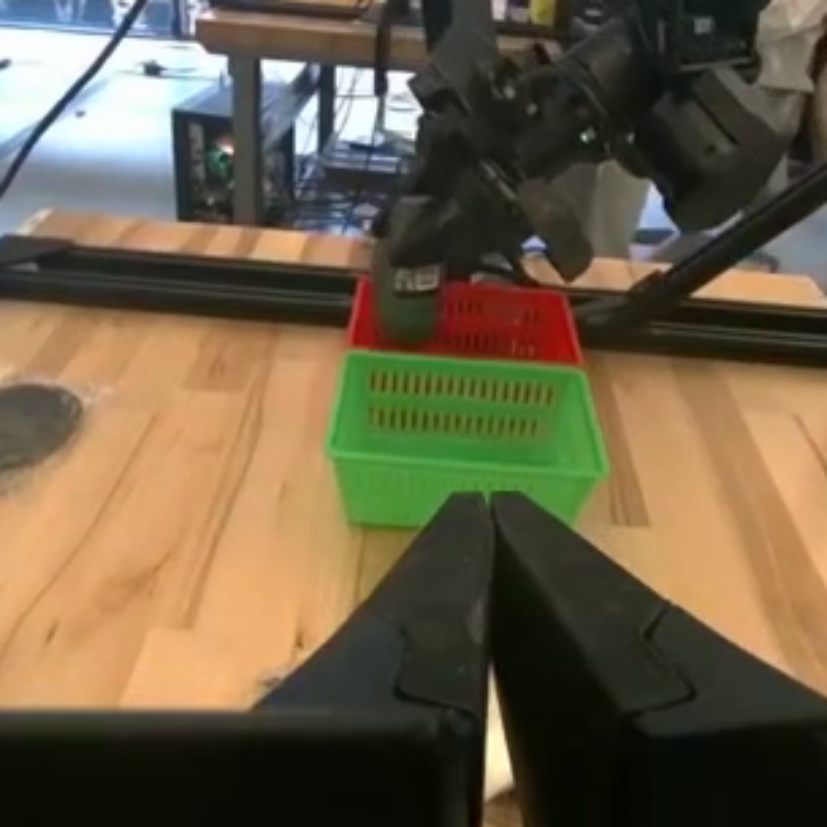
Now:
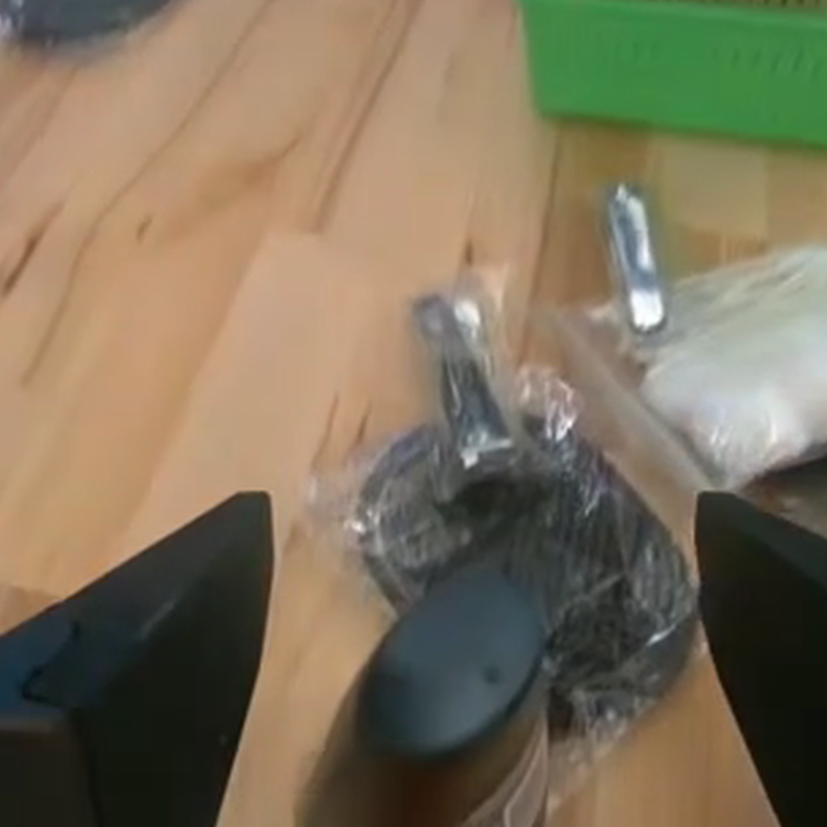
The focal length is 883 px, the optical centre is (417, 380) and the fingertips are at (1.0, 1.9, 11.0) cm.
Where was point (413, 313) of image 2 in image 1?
[259, 691]
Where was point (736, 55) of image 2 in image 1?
[475, 486]
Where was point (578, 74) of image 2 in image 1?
[373, 499]
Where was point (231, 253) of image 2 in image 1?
[123, 650]
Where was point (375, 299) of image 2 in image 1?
[232, 683]
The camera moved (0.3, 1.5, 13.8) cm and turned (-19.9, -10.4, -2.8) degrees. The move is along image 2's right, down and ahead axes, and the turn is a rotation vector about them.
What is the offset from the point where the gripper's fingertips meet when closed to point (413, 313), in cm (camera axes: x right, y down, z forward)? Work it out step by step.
Match in image 1: (259, 691)
Lens distortion: small
Corrected for the turn = (259, 691) rotated by (19.9, 10.4, 2.8) degrees = (420, 366)
Shift in y = 366 - 313 = 53 px
Pixels from centre = 366 - 380 = -14 px
Depth = (focal length · move down - pixels from centre · move ahead) / shift = (883 · 1.5 - (-14) · 13.8) / 53 = (1324.5 - (-193.2)) / 53 = 1517.7 / 53 = 28.6 cm
Right of the camera = (x - centre x) · depth / focal length = (413 - 417) · 28.6 / 883 = -0.1 cm
Down from the camera = (y - centre y) · depth / focal length = (313 - 380) · 28.6 / 883 = -2.2 cm
From the fingertips = (right, down, depth) - fingertips = (-0.1, -2.2, 28.6) - (1.0, 1.9, 11.0) = (-1.1, -4.1, 17.6) cm
Between the fingers? no
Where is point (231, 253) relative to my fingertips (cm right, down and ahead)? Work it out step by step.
Match in image 1: (123, 650)
Lens distortion: small
Corrected for the turn = (123, 650) rotated by (19.9, 10.4, 2.8) degrees = (297, 321)
Shift in y = 321 - 253 = 68 px
Pixels from centre = 321 - 380 = -59 px
Depth = (focal length · move down - pixels from centre · move ahead) / shift = (883 · 1.5 - (-59) · 13.8) / 68 = (1324.5 - (-814.2)) / 68 = 2138.7 / 68 = 31.5 cm
Right of the camera = (x - centre x) · depth / focal length = (231 - 417) · 31.5 / 883 = -6.6 cm
Down from the camera = (y - centre y) · depth / focal length = (253 - 380) · 31.5 / 883 = -4.5 cm
From the fingertips = (right, down, depth) - fingertips = (-6.6, -4.5, 31.5) - (1.0, 1.9, 11.0) = (-7.6, -6.4, 20.5) cm
Between the fingers? no
